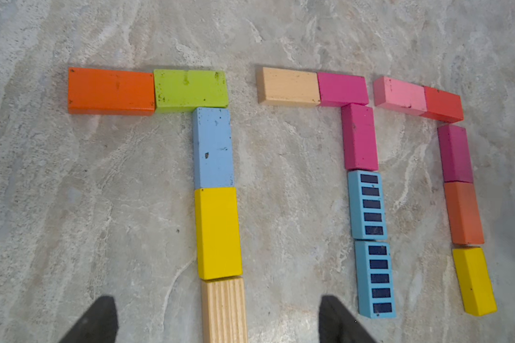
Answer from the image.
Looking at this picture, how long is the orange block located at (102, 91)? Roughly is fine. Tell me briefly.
Looks like 60 millimetres.
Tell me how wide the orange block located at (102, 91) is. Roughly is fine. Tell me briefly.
Probably around 31 millimetres.
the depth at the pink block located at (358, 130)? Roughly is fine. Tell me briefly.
It's roughly 314 millimetres from the lens.
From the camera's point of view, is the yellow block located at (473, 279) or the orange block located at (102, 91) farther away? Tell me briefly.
The farther one is the yellow block.
